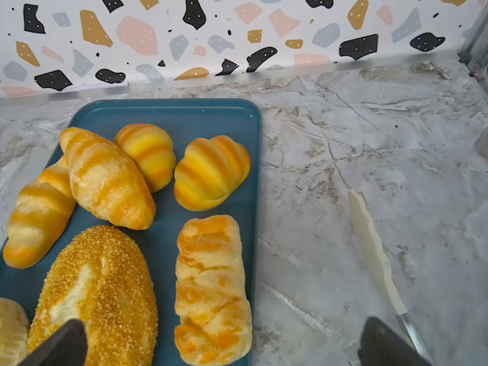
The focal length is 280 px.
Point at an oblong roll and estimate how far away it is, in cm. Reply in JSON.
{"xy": [213, 293], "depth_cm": 21.8}
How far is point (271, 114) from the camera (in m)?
0.38
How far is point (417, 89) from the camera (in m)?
0.38
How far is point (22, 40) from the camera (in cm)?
42.8
